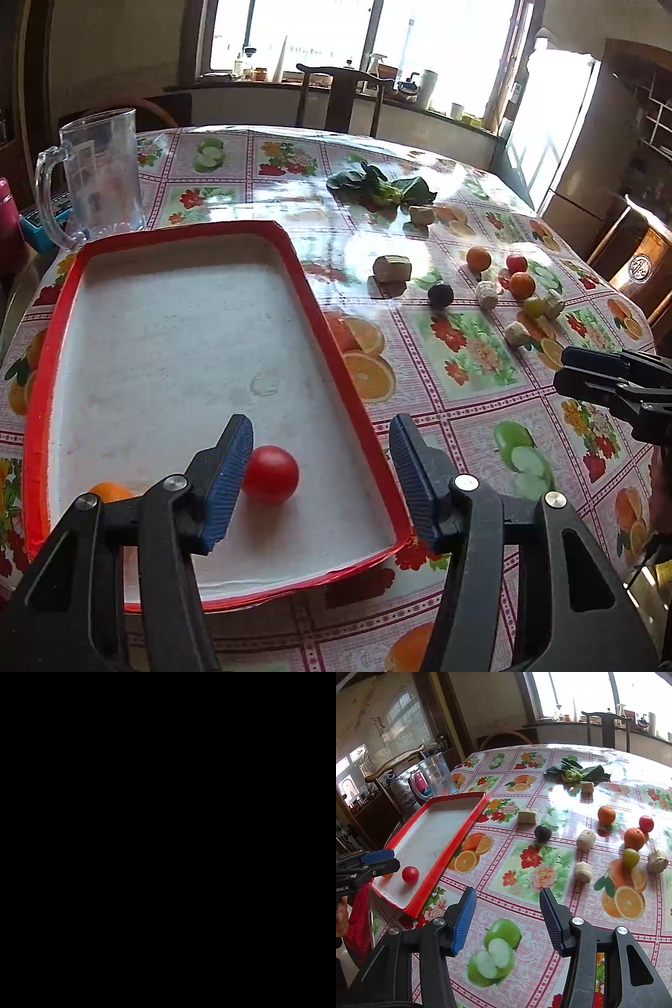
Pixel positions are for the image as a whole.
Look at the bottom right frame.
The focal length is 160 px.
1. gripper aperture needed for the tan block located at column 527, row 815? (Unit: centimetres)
Somewhere near 3.3 cm.
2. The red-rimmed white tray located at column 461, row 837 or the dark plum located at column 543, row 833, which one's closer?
The dark plum is nearer.
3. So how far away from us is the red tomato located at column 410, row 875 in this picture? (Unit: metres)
0.231 m.
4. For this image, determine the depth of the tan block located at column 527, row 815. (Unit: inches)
About 10.7 in from the camera.
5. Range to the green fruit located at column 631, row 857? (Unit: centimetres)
Estimated at 16.4 cm.
